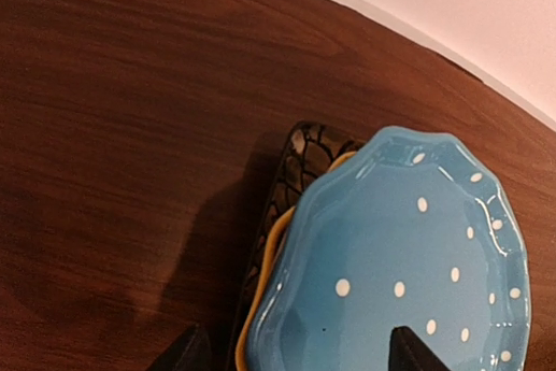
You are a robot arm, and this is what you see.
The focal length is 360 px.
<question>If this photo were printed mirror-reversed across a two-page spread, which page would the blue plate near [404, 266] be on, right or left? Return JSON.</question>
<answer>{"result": "left"}</answer>
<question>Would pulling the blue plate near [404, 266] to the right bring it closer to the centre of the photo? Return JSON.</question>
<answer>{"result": "no"}</answer>
